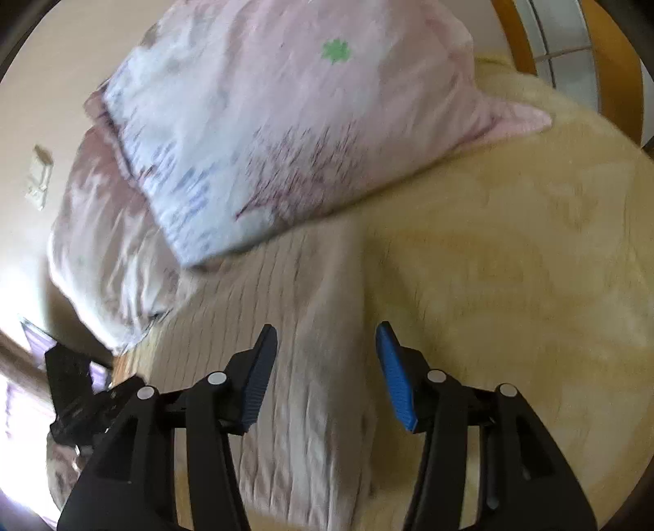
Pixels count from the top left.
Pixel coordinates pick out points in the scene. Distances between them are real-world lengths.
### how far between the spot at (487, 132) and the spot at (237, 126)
22.5 cm

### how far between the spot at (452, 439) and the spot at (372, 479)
10.1 cm

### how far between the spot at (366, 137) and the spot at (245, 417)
19.0 cm

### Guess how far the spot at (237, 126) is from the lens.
18.0 cm

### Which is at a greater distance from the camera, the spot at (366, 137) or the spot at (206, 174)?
the spot at (206, 174)

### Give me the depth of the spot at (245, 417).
6.7 cm

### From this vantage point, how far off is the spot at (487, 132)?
17.6 cm

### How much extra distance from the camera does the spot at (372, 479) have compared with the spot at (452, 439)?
5.9 cm

